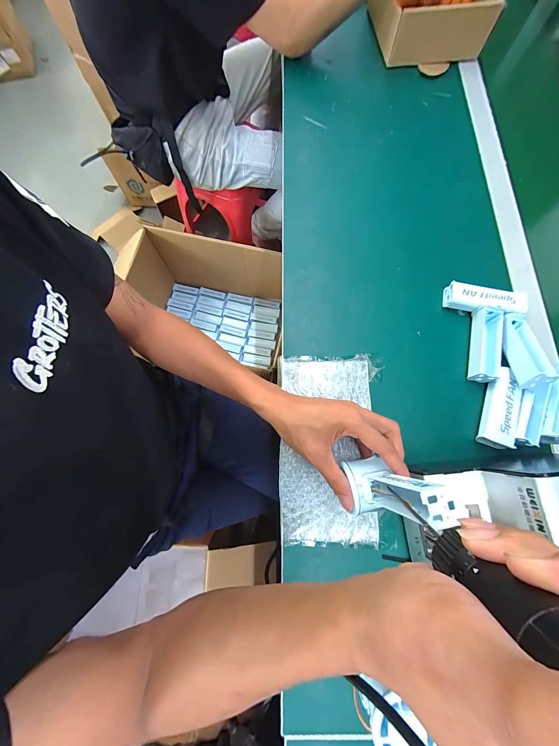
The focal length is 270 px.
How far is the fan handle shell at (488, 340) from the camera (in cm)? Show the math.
Edges: (489, 307), (483, 382)
True size: about 10.3 cm
Size in the image = sqrt((489 - 483)^2 + (382 - 307)^2) = 75 px
Distance = focal length * true size / size in the image = 270 * 10.3 / 75 = 37.1 cm
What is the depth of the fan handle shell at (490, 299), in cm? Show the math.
Edges: (442, 293), (528, 308)
True size: about 12.3 cm
Size in the image = sqrt((528 - 442)^2 + (308 - 293)^2) = 87 px
Distance = focal length * true size / size in the image = 270 * 12.3 / 87 = 38.2 cm
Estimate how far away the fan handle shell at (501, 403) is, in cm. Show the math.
Edges: (507, 367), (490, 446)
True size: about 10.4 cm
Size in the image = sqrt((507 - 490)^2 + (446 - 367)^2) = 81 px
Distance = focal length * true size / size in the image = 270 * 10.4 / 81 = 34.7 cm
